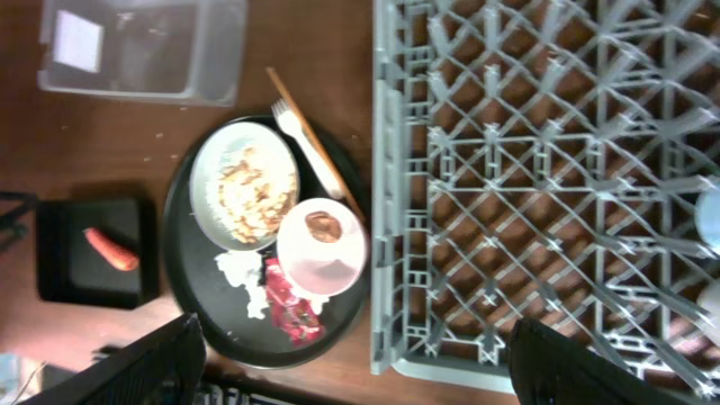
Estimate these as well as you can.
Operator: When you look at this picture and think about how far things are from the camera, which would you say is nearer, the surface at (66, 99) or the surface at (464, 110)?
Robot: The surface at (464, 110).
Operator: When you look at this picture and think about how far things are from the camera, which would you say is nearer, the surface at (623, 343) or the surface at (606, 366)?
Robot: The surface at (606, 366).
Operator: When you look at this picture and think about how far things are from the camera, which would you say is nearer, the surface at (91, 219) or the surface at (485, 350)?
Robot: The surface at (485, 350).
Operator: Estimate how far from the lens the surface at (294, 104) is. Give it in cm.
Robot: About 48 centimetres.
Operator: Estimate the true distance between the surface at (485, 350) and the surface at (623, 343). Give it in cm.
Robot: About 13 centimetres.
